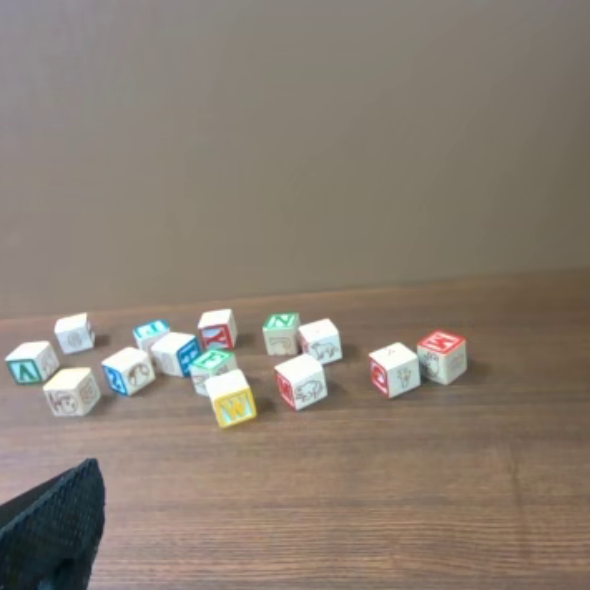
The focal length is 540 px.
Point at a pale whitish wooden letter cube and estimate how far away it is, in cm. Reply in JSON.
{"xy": [393, 359], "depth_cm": 43.4}
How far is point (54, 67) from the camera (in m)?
0.555
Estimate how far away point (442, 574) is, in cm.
28.7
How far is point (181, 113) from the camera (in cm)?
56.9
